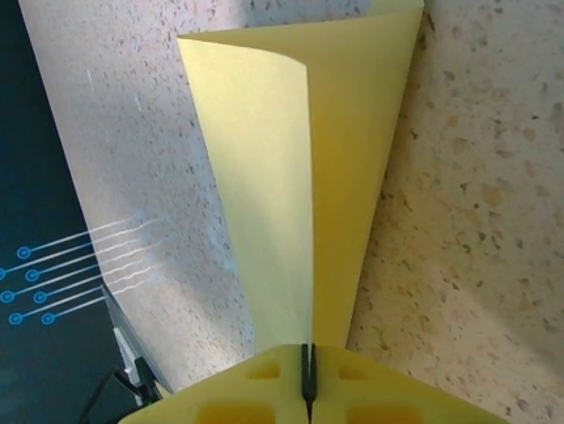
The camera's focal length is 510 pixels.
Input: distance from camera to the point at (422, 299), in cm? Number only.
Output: 11.5
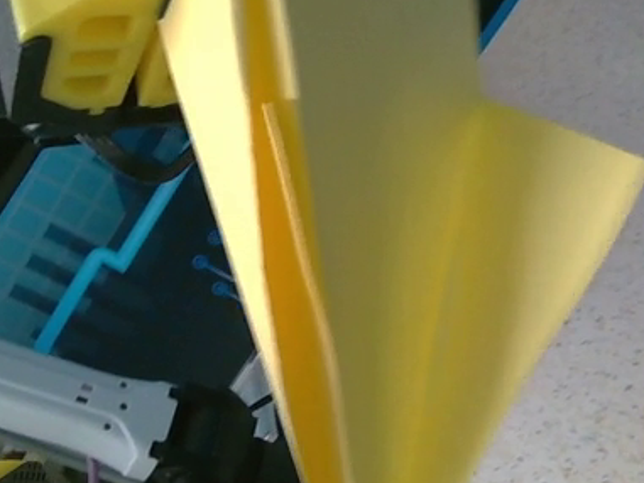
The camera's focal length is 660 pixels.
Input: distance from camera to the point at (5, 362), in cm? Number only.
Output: 47.8
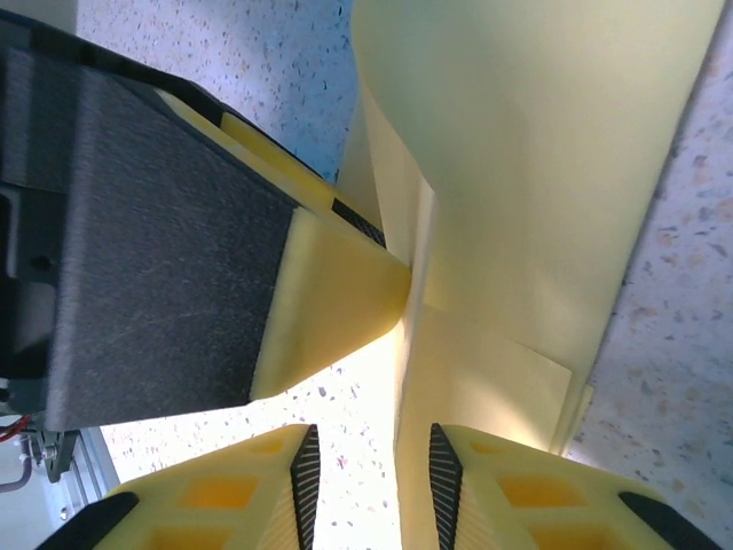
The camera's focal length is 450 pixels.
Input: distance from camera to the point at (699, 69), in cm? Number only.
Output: 8.5
